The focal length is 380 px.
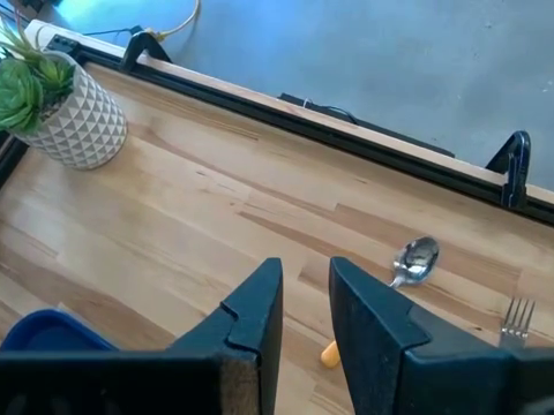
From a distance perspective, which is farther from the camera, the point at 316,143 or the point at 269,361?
the point at 316,143

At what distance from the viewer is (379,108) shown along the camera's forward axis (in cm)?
147.5

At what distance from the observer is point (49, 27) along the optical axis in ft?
2.31

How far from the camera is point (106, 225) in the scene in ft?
1.83

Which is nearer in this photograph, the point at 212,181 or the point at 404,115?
the point at 212,181

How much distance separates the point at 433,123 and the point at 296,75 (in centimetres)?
59.9

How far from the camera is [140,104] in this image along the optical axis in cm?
61.7

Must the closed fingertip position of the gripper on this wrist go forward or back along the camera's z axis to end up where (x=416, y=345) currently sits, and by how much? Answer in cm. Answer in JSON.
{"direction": "back", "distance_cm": 4.9}

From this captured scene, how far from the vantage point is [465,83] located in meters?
1.44

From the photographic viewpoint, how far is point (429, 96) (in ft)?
4.76

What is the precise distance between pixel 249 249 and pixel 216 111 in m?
0.23

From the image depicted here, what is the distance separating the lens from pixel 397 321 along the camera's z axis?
6.8 cm

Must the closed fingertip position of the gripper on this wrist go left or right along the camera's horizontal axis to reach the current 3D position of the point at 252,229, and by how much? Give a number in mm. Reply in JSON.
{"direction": "left", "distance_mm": 43}

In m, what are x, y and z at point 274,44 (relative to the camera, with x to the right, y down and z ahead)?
(-0.013, -0.738, 1.691)

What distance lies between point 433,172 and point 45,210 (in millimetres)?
580

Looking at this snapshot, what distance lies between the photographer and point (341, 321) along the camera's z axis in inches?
3.62

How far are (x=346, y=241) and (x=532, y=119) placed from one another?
1251mm

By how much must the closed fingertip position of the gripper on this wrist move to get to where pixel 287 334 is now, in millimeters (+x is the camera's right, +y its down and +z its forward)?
(4, 138, 349)

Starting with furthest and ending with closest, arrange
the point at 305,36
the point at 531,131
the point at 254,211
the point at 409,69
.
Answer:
the point at 305,36 > the point at 409,69 > the point at 531,131 > the point at 254,211

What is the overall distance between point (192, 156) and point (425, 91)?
47.21 inches

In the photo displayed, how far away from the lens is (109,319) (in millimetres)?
509

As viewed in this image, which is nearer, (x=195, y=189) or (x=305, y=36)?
(x=195, y=189)

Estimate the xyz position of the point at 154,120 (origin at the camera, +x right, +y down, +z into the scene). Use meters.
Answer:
(-0.198, -0.140, 0.601)

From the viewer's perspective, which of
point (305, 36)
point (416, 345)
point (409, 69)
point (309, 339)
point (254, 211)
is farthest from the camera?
point (305, 36)

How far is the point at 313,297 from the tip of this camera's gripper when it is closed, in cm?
37.1

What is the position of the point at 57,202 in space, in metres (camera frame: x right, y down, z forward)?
(-0.350, -0.008, 0.589)

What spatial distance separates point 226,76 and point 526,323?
153.6 cm
